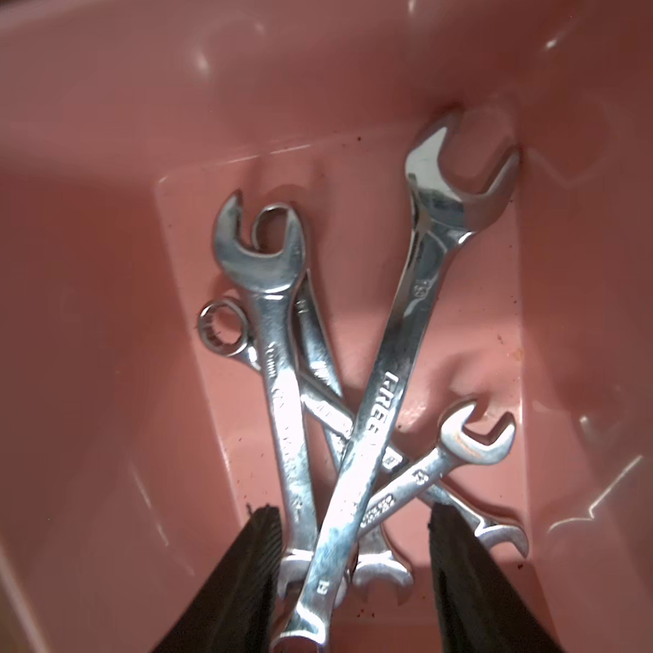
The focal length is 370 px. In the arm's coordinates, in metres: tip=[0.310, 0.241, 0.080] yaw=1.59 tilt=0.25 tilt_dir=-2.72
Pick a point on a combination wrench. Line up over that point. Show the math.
Combination wrench: at (265, 275)
Going straight down, the gripper lands at: (377, 432)
Error right in the picture ≈ -0.040 m
Error up in the picture ≈ 0.057 m
Picture right, in the arm's axes = (cos(yaw), sin(yaw)) = (cos(1.59), sin(1.59)) = (-0.019, 1.000)
Picture up, in the arm's axes = (-sin(yaw), cos(yaw)) = (-1.000, -0.019)
Move = error right × picture right + error up × picture up = -0.040 × (-0.019, 1.000) + 0.057 × (-1.000, -0.019) = (-0.056, -0.041) m
Target = tip + move = (0.310, 0.241) + (-0.056, -0.041) = (0.254, 0.200) m
Length of the move = √((-0.056)² + (-0.041)²) = 0.069 m
Already lined up (within 0.02 m)? 0.069 ≥ 0.02, so no
